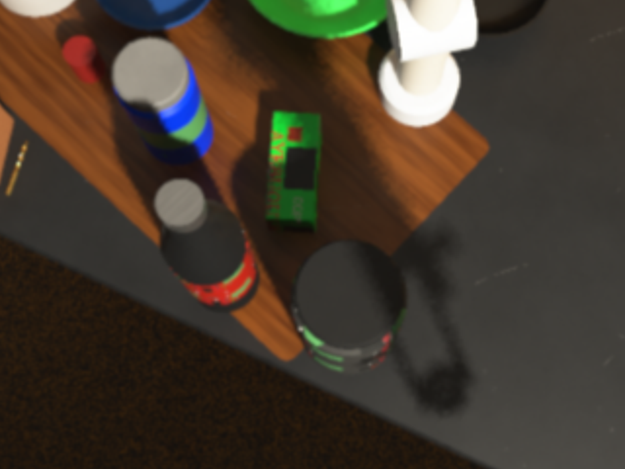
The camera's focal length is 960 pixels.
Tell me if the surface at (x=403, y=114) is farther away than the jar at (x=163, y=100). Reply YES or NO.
YES
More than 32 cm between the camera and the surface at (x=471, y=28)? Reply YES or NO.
YES
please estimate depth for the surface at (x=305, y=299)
66.7 cm.
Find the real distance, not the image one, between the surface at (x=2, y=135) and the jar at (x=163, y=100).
~20.0 cm
